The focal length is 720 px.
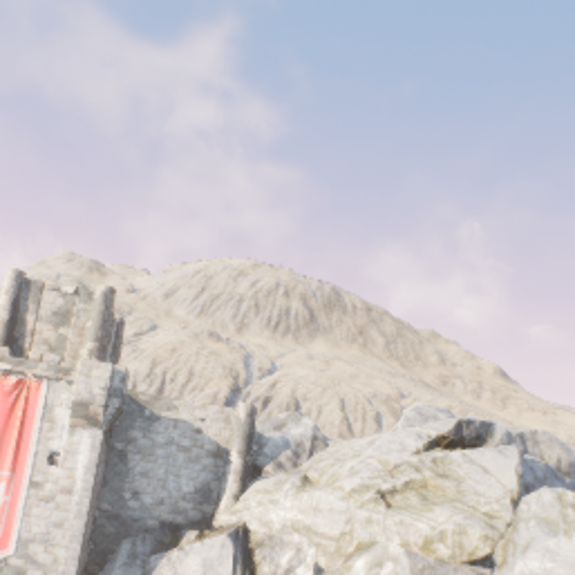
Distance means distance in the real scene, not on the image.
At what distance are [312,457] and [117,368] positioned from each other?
34.4ft

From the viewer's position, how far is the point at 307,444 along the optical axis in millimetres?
35267

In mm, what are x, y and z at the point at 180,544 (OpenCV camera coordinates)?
(-4964, 11974, 31193)

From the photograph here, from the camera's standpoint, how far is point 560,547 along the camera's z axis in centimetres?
2221

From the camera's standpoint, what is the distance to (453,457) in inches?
1268

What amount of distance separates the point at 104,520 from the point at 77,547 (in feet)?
11.0

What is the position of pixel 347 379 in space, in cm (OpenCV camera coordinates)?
(652, 1065, 7890)

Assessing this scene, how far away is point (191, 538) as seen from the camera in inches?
1225

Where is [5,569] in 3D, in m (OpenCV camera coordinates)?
(-12.06, 12.02, 28.01)

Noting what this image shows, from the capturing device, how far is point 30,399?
30529 mm

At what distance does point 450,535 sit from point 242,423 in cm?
1157

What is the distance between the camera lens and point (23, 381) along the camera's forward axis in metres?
30.7

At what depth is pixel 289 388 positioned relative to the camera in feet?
231

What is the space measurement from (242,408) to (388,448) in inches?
284

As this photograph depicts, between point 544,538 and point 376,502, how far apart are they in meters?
8.17

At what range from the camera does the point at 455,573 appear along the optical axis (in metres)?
24.0

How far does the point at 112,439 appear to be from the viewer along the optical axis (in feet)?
109
